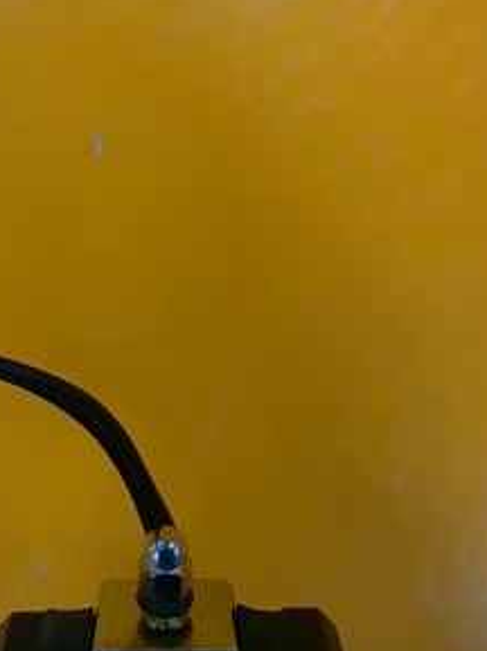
- the point at 373,595 depth: 15.2 cm
- depth at the point at 138,262: 12.8 cm
- the point at 161,55/the point at 269,496 farther from lens: the point at 269,496
- spatial distance the point at 19,354 to the point at 316,1: 6.7 cm
- camera range to the point at 316,1: 11.9 cm
